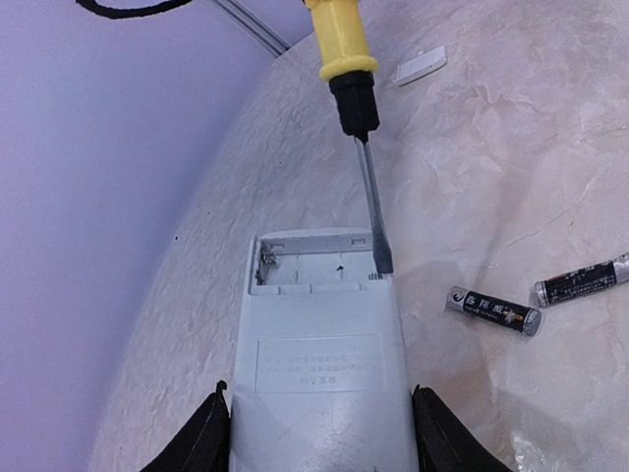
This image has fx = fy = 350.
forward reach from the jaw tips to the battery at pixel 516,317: 0.03 meters.
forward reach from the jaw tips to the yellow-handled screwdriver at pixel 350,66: 0.04 meters.
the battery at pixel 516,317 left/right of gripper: Right.
